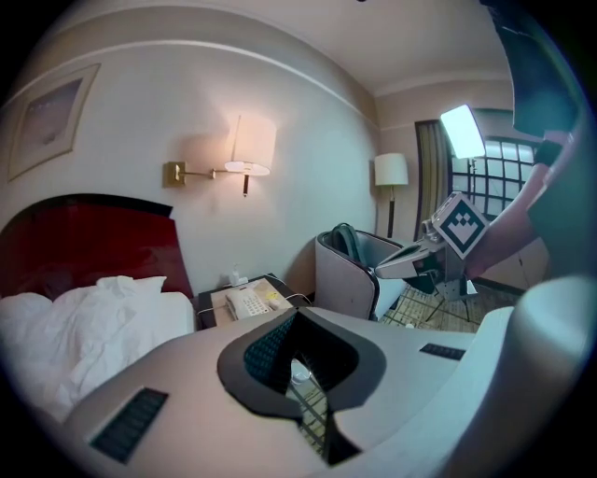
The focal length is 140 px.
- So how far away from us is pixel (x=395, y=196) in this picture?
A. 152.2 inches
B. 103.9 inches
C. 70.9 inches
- C.
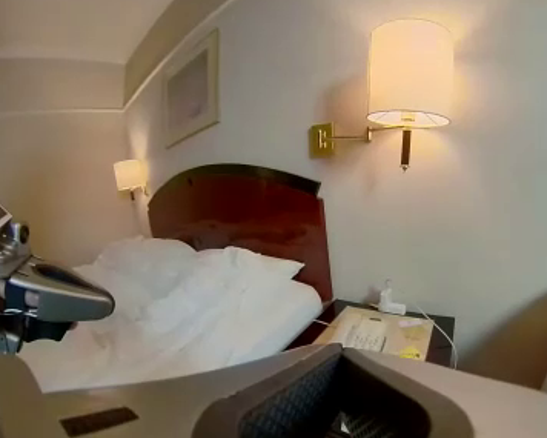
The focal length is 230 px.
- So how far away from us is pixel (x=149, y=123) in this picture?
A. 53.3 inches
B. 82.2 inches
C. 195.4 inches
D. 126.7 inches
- B.
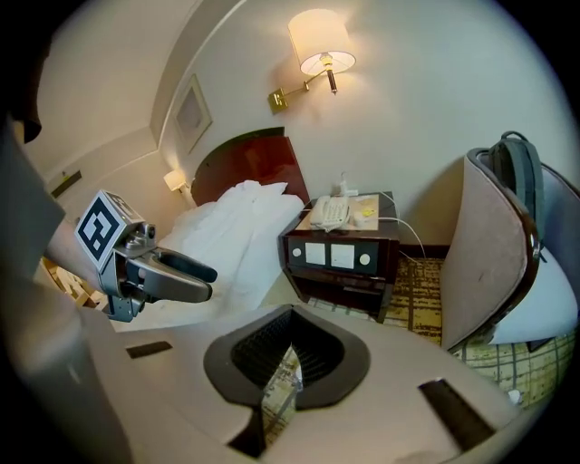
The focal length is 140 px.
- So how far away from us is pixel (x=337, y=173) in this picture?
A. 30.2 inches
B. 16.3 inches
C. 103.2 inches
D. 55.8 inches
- A.
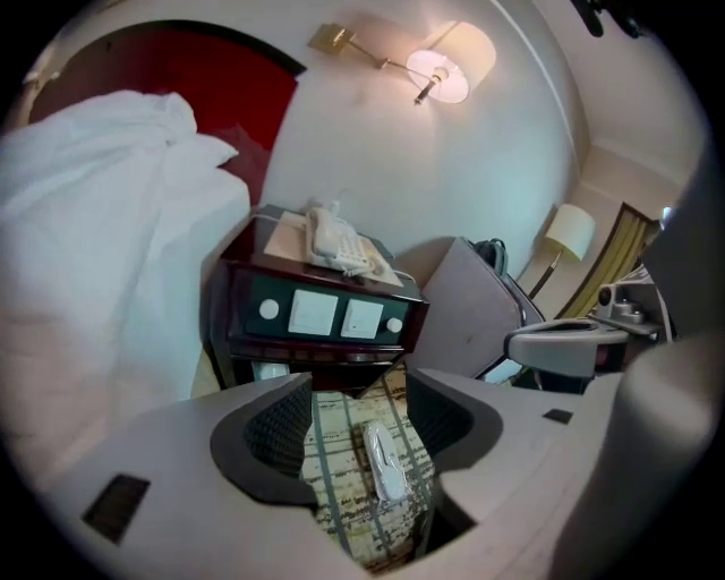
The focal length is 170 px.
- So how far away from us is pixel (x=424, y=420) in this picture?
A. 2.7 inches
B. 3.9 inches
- A.
